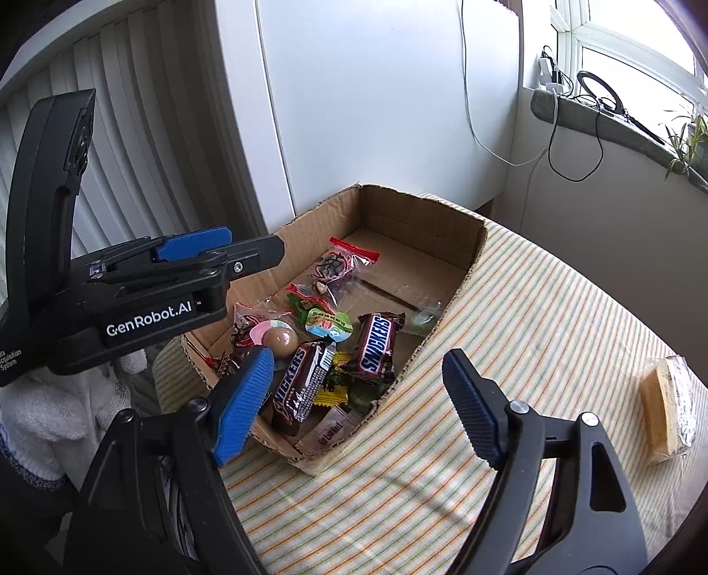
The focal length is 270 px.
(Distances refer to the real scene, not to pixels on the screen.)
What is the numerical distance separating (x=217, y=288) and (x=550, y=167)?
0.727 metres

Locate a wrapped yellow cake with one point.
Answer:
(668, 409)

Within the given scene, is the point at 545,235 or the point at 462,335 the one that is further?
the point at 545,235

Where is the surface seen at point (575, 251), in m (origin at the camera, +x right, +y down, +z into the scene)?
(0.570, -0.075, 0.537)

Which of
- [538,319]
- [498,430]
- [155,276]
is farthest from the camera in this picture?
[538,319]

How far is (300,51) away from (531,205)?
2.168ft

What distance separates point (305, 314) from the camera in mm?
245

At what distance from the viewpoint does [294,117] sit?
0.235 meters

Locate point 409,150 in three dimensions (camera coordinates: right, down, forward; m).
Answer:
(0.081, -0.191, 0.367)

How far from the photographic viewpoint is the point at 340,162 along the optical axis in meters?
0.305

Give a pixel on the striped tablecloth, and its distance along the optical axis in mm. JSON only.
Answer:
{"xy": [531, 310], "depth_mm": 237}

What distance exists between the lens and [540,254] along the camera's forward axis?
0.956 ft

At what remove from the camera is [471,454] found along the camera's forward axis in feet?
0.500

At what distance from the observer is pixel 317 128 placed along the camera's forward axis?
25.9 centimetres

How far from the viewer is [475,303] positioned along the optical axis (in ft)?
0.827

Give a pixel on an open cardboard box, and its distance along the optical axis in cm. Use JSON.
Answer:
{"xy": [421, 208], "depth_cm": 28.4}

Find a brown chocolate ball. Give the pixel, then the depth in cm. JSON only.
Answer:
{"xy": [279, 342], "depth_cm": 20.1}

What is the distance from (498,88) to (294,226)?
0.531m

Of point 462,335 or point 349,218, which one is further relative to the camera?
point 349,218

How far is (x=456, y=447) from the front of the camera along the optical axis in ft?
0.520

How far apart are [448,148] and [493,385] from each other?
447 millimetres
